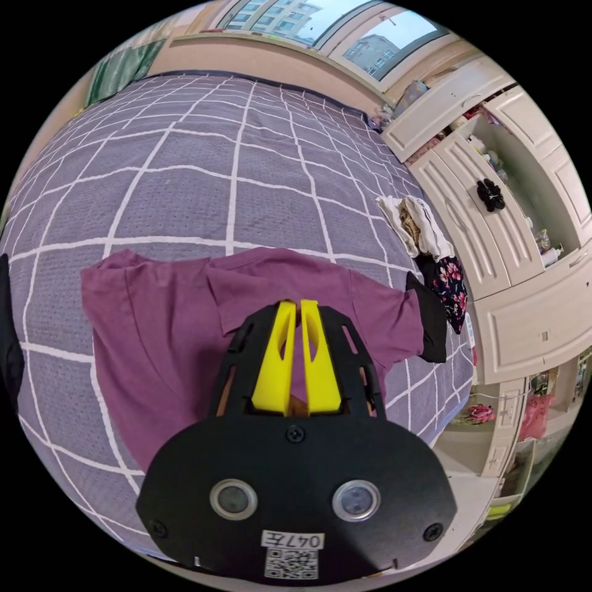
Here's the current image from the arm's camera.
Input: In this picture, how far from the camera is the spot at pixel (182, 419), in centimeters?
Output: Maybe 14.7 cm.
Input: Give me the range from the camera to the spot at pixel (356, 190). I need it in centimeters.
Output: Estimated at 46.2 cm.
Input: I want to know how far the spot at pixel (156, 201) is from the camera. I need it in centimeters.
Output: 19.0 cm from the camera.
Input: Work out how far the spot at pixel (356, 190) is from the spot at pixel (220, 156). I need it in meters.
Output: About 0.401 m.
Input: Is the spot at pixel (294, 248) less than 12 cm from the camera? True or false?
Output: false
